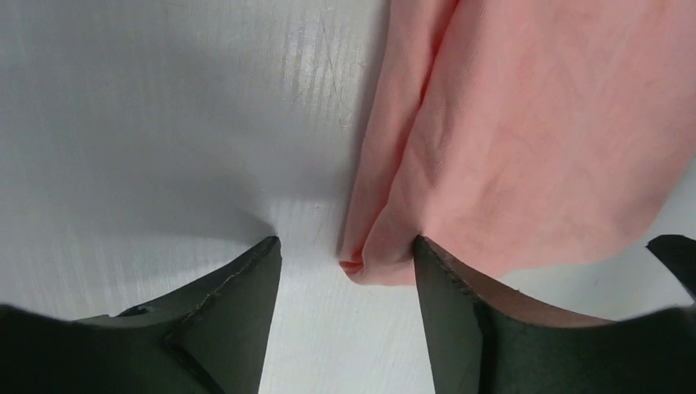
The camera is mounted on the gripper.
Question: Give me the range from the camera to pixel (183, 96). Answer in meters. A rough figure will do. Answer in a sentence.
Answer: The distance from the camera to pixel (183, 96) is 0.11 m.

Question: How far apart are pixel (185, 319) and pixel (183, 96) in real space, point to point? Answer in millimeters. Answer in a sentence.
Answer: In the real scene, pixel (185, 319) and pixel (183, 96) are separated by 72 mm, point to point.

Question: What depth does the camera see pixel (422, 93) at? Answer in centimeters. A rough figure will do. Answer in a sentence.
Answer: Pixel (422, 93) lies at roughly 13 cm from the camera.

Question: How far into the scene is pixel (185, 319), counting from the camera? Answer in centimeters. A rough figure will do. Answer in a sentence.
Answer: From the viewpoint of this photo, pixel (185, 319) is 6 cm away.

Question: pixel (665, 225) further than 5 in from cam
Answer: yes

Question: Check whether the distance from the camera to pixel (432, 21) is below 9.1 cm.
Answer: no

